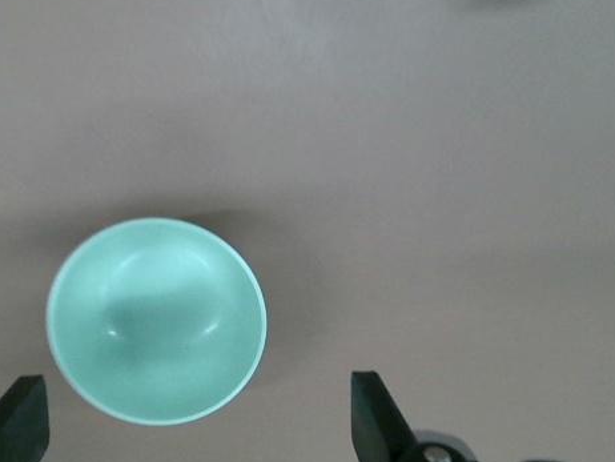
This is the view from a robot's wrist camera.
(1) How far do the arm's fingertips sit from the green bowl at pixel <156, 321>, in cm? Just the number.
Solution: 20.8
